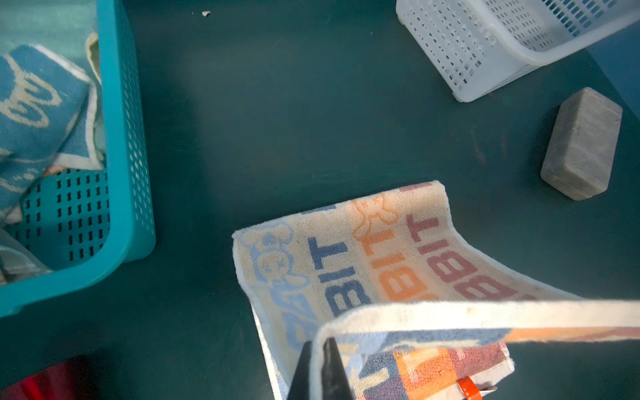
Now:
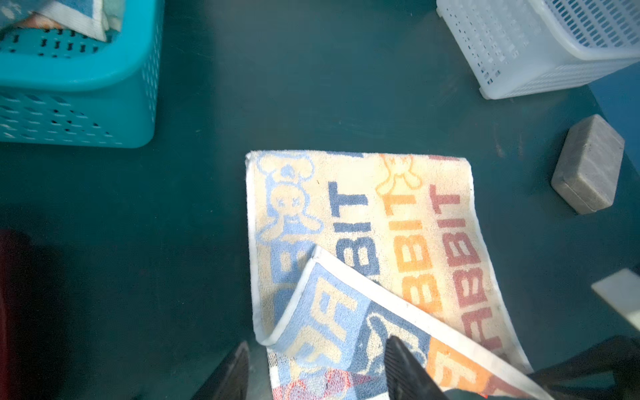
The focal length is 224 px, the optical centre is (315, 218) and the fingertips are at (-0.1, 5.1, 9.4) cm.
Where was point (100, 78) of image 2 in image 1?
[105, 271]
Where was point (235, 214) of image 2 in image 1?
[231, 287]
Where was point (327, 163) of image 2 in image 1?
[303, 223]
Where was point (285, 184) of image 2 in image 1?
[268, 251]
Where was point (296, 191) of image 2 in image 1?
[280, 254]
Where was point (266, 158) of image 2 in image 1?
[248, 233]
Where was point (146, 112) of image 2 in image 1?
[145, 233]
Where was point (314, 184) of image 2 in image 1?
[294, 245]
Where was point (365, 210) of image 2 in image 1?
[346, 256]
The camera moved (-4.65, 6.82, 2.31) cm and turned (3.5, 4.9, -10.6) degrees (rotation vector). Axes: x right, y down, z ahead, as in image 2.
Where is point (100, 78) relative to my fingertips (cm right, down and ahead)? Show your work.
Same point in image 1: (105, 271)
Lens distortion: small, but non-square pixels can throw off triangulation
Depth ≈ 9.8 cm
Right of the camera ≈ -9.4 cm
Down from the camera ≈ -5.8 cm
Offset = (right, down, depth) - fingertips = (-9.4, -5.8, 9.8) - (-0.1, 5.1, 9.4) = (-9.3, -10.9, 0.4) cm
Between the fingers? no
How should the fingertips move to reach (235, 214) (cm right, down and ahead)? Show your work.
Same point in image 1: (231, 287)
Lens distortion: small
Without the rotation = (231, 287) rotated by (-3.5, -4.9, 10.6) degrees = (193, 286)
Shift in y = 286 - 214 = 72 px
Pixels from centre = 286 - 218 = 68 px
Depth = (focal length · move down - pixels from centre · move ahead) / shift = (224 · 6.82 - 68 · 2.31) / 72 = (1527.68 - 157.08) / 72 = 1370.6 / 72 = 19.0 cm
Right of the camera = (x - centre x) · depth / focal length = (235 - 315) · 19.0 / 224 = -6.8 cm
Down from the camera = (y - centre y) · depth / focal length = (214 - 218) · 19.0 / 224 = -0.3 cm
Offset = (right, down, depth) - fingertips = (-6.8, -0.3, 19.0) - (-0.1, 5.1, 9.4) = (-6.7, -5.4, 9.6) cm
Between the fingers? no
